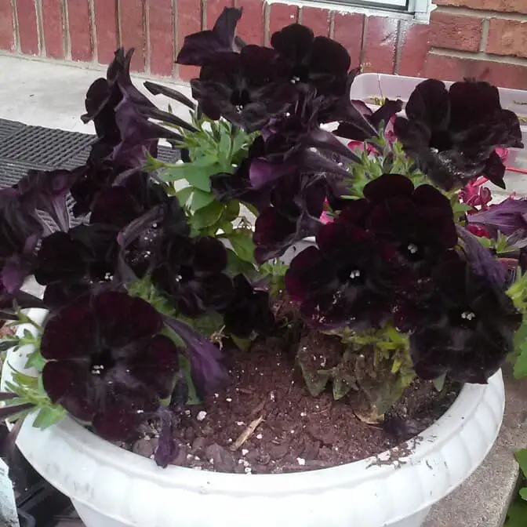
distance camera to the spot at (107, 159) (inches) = 25
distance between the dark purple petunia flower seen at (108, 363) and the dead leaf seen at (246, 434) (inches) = 5
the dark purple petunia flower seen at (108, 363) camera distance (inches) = 21
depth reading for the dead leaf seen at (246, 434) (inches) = 25
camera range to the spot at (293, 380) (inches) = 26
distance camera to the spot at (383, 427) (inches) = 25
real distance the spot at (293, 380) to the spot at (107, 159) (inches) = 7
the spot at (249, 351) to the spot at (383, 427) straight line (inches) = 4
